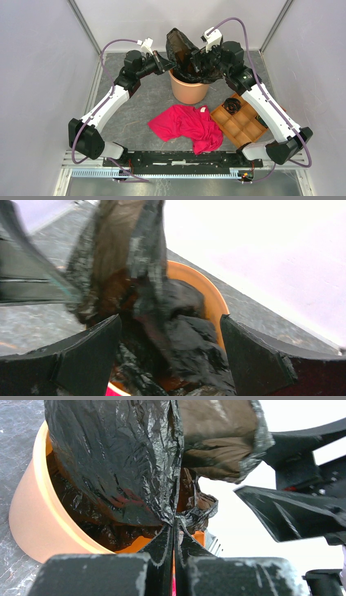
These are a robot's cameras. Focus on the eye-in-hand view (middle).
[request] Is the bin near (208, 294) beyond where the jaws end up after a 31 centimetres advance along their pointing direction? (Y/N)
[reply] N
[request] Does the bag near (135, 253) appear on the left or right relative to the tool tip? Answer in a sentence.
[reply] Measured against the claw, the bag near (135, 253) lies left.
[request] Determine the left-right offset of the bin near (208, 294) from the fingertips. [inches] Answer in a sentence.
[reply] With respect to the gripper tips, the lateral displacement of the bin near (208, 294) is 2.8 inches right.
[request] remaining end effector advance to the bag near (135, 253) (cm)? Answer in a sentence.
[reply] The remaining forward travel before the fingers are even with the bag near (135, 253) is 3.6 centimetres.
